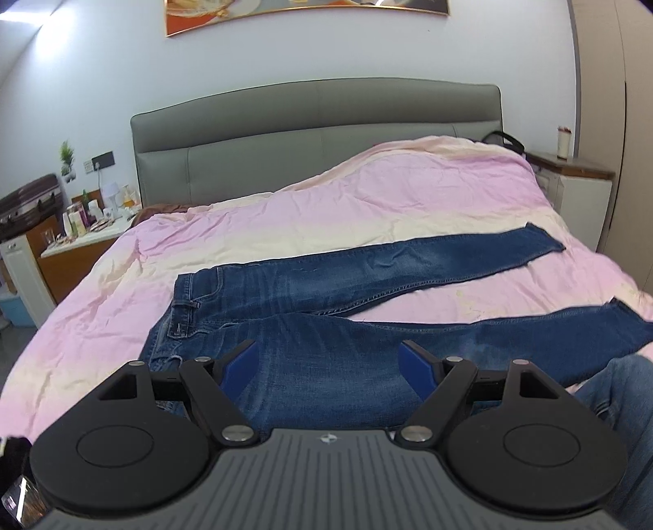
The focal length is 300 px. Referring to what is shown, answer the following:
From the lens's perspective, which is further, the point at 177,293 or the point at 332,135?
the point at 332,135

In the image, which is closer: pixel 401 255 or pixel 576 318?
pixel 576 318

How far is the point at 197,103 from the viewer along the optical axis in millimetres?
1212

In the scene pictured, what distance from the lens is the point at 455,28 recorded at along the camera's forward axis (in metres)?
1.16

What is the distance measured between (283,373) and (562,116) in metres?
2.29

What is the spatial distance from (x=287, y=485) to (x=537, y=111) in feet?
7.19

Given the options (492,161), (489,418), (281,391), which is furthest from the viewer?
(492,161)

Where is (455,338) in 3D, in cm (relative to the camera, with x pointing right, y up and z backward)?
(21.7, -11.2, -47.6)

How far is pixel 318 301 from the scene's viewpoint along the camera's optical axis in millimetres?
602

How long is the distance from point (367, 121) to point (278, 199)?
61.2cm

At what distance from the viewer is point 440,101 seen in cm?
128.0

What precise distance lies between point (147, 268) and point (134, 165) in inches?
39.24

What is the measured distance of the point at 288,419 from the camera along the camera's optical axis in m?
0.39

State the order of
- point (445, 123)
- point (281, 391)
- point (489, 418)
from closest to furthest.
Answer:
point (489, 418) → point (281, 391) → point (445, 123)

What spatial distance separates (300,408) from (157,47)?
1.77 m

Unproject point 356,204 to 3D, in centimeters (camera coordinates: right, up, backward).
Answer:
(10.0, 23.9, -102.6)

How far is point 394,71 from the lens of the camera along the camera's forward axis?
4.237ft

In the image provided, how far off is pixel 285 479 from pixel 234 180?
4.527 ft

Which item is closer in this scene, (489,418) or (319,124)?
(489,418)

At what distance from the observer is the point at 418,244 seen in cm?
80.2

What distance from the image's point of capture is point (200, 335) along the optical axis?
1.731 feet

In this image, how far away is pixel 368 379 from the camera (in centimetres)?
45.1

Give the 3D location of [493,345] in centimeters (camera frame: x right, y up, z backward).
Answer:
(28.8, -12.7, -46.0)
